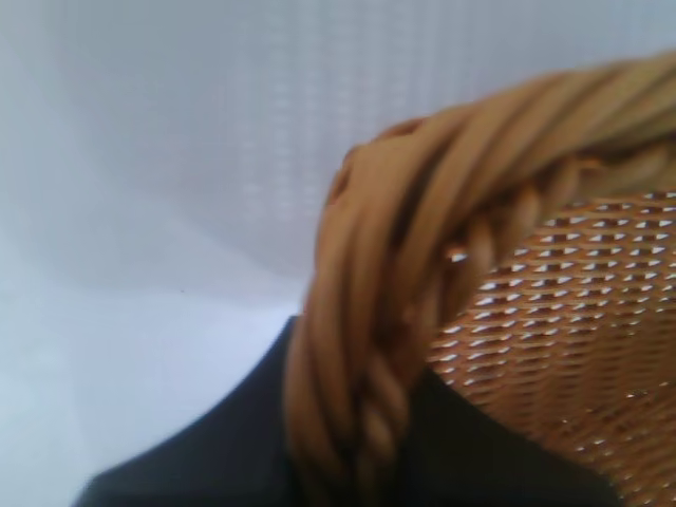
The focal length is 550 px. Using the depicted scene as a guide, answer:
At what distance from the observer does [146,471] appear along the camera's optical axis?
6.0 centimetres

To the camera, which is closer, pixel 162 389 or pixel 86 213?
pixel 86 213

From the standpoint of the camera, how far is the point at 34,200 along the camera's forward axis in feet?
0.58

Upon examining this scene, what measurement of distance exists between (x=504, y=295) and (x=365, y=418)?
0.11 m

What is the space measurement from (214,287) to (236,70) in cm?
8.4

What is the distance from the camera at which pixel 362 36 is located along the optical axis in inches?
7.74

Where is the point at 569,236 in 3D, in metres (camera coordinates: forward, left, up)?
(0.172, -0.071, 0.001)

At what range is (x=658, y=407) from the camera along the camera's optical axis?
22.1cm

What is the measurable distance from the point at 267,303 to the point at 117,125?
9.1cm

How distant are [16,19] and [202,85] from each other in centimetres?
5.4

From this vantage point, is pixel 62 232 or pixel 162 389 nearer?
pixel 62 232

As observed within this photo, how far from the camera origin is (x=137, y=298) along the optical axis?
20.5 cm

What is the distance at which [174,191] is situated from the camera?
194 mm

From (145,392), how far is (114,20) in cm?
14.0

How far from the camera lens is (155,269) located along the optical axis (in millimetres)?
203

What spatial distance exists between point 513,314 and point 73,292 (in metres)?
0.15

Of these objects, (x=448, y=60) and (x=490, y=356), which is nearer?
(x=490, y=356)

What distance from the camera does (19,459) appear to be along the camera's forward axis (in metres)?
0.21

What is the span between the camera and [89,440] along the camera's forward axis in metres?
0.22

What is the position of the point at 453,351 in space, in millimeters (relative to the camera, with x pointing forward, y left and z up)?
(179, -36, -37)

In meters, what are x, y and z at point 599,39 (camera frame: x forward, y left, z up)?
(0.236, -0.109, 0.086)
